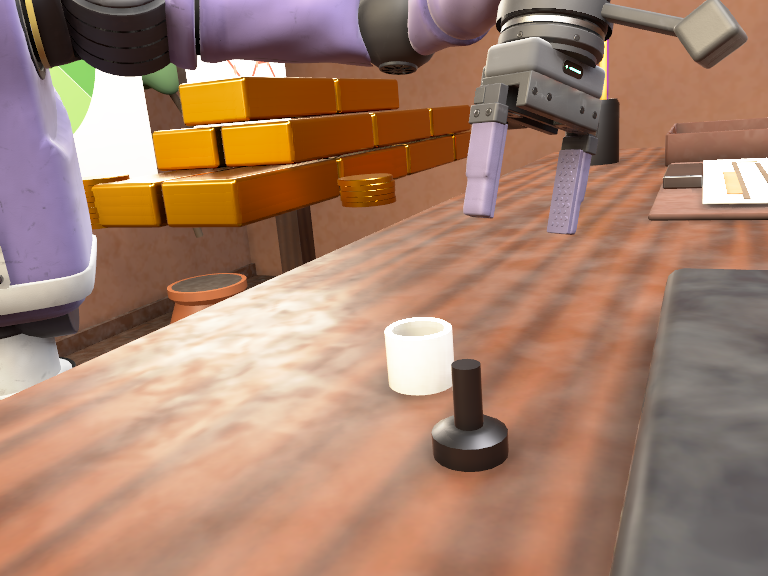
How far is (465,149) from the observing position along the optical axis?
5.931 feet

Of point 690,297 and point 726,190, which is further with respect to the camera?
point 726,190

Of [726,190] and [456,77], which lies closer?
[726,190]

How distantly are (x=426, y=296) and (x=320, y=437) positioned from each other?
23.1cm

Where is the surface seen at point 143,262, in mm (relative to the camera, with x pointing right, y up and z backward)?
(-1256, 133, -3441)

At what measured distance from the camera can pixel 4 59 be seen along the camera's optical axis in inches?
19.66

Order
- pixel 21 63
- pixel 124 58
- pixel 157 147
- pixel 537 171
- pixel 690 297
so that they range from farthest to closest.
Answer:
pixel 537 171 > pixel 157 147 > pixel 124 58 > pixel 21 63 > pixel 690 297

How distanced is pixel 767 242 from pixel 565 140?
0.283 m

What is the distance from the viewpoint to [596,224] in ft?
2.446

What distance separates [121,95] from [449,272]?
1.262 meters

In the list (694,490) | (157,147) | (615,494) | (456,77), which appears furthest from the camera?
(456,77)

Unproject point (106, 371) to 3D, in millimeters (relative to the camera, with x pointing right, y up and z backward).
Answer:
(-174, -52, -413)

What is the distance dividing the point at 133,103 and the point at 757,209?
1.384 m

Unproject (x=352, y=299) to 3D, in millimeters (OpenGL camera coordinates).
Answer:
(-25, -9, -527)

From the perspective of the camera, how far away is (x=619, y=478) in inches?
9.91

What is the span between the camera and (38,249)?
560mm

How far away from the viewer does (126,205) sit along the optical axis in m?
1.016

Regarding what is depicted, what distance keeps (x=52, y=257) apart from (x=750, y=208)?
0.705m

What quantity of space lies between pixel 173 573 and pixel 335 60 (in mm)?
476

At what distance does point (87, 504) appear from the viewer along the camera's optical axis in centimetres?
26.5

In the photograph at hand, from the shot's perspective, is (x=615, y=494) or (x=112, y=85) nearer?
(x=615, y=494)

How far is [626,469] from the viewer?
257 mm

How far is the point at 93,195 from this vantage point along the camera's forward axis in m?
1.039
